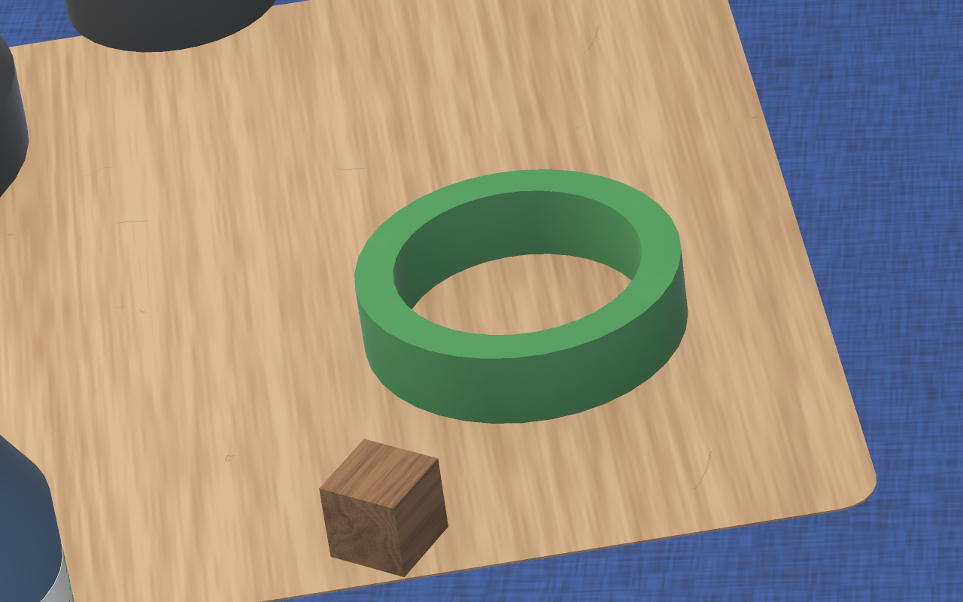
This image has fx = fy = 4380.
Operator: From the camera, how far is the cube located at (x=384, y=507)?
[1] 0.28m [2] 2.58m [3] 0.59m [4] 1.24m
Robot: [4]
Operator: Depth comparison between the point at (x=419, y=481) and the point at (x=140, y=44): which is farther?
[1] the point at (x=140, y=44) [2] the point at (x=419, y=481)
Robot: [1]
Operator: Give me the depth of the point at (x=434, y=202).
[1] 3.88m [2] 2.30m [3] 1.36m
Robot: [3]
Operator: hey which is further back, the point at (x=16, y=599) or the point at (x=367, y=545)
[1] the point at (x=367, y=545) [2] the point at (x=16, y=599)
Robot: [1]
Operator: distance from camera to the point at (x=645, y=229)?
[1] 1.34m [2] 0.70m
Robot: [1]
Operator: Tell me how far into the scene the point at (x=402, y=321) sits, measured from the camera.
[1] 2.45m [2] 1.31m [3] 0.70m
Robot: [2]
